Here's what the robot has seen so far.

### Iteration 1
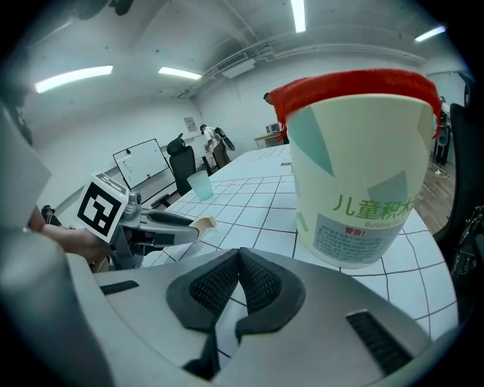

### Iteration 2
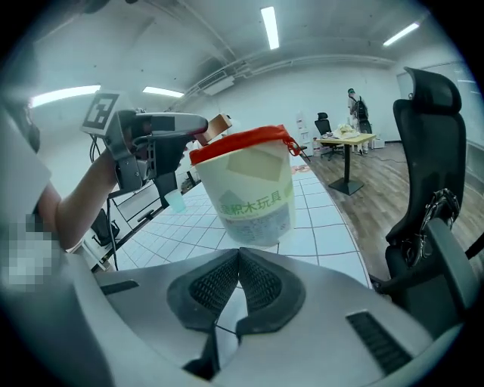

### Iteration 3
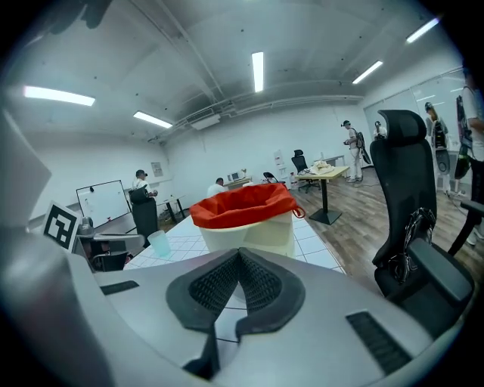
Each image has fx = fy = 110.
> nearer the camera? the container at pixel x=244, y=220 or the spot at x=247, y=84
The container at pixel x=244, y=220
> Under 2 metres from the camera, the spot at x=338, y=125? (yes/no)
No
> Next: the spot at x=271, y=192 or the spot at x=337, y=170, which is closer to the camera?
The spot at x=271, y=192
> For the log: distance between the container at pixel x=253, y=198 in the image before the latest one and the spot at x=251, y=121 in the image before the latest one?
3.971 metres
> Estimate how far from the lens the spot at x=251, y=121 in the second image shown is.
3.383 metres
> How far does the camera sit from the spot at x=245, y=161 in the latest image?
3.840 metres
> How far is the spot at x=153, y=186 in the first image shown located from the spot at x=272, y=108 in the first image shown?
4.066 metres
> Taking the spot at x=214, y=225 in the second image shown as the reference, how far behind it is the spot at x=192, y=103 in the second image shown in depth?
3.299 metres
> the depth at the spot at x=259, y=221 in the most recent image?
0.137 metres
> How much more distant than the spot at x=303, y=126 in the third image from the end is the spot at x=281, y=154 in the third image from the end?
0.595 metres
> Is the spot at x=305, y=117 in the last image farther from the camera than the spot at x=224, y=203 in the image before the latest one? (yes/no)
Yes
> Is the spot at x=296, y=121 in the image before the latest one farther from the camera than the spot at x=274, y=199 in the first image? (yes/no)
Yes
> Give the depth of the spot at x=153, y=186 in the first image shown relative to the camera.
2.579 metres
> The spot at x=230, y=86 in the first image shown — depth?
3.074 metres
